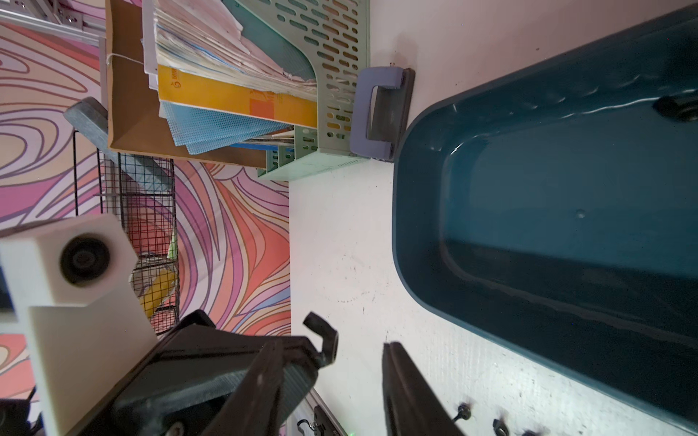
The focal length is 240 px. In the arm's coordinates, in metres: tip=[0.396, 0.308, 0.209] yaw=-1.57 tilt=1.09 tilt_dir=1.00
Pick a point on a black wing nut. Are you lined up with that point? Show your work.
Black wing nut: pixel (327, 336)
Spot straight below the gripper: (542, 292)
Gap right in the picture ≈ -0.023 m
Gap up in the picture ≈ -0.002 m
Picture right, in the arm's axes = (cos(yaw), sin(yaw)) = (cos(-1.57), sin(-1.57)) = (0.001, -1.000)
Picture up, in the arm's axes = (-sin(yaw), cos(yaw)) = (1.000, 0.001)
Move = gap right · picture right + gap up · picture up = -0.023 · (0.001, -1.000) + (-0.002) · (1.000, 0.001) = (-0.002, 0.023) m
Goal = tip + move = (0.396, 0.308) + (-0.002, 0.023) = (0.394, 0.331) m
Distance to move = √((-0.002)² + 0.023²) = 0.023 m
Lined up (within 0.02 m)? 0.023 ≥ 0.02, so no
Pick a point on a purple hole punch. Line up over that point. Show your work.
Purple hole punch: pixel (381, 113)
Spot straight below the gripper: (542, 292)
Gap right in the picture ≈ -0.166 m
Gap up in the picture ≈ 0.193 m
Picture right, in the arm's axes = (cos(yaw), sin(yaw)) = (cos(-1.57), sin(-1.57)) = (0.001, -1.000)
Picture up, in the arm's axes = (-sin(yaw), cos(yaw)) = (1.000, 0.001)
Move = gap right · picture right + gap up · picture up = -0.166 · (0.001, -1.000) + 0.193 · (1.000, 0.001) = (0.193, 0.166) m
Goal = tip + move = (0.396, 0.308) + (0.193, 0.166) = (0.589, 0.474) m
Distance to move = √(0.193² + 0.166²) = 0.255 m
Lined up already (within 0.02 m)? 0.255 ≥ 0.02, so no
